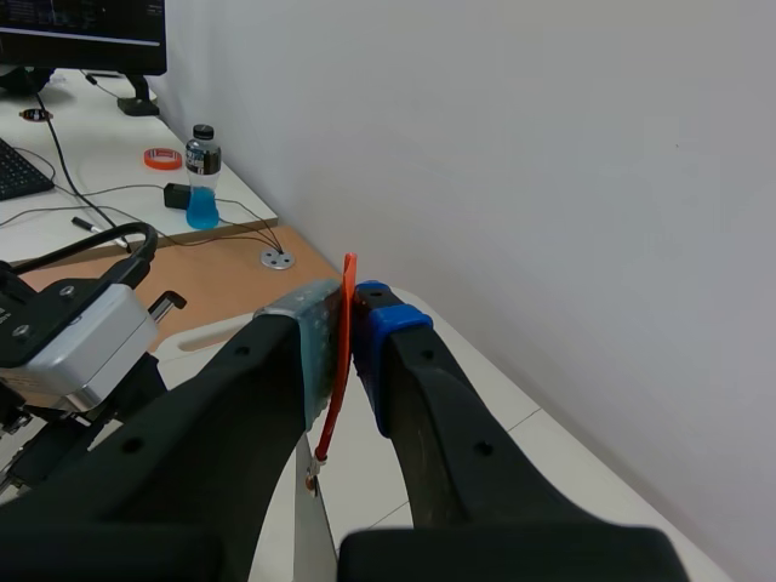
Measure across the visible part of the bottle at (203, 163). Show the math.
Physical size ≈ 22.2 cm
Opposite edges: (203, 125), (203, 228)
Size in the image = 228 − 125 = 103 px
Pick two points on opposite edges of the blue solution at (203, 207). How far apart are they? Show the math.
Physical size ≈ 8.9 cm
Opposite edges: (203, 187), (203, 228)
Size in the image = 228 − 187 = 41 px
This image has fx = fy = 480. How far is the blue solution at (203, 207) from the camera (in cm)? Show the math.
Distance from the camera = focal length × physical size ÷ size in the image = 480 × 8.9 ÷ 41 = 104.2 cm
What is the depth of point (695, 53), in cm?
48.2
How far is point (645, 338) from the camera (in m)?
0.596
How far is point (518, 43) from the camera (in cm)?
61.5
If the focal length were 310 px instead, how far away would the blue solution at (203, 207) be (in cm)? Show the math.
Distance from the camera = focal length × physical size ÷ size in the image = 310 × 8.9 ÷ 41 = 67.3 cm
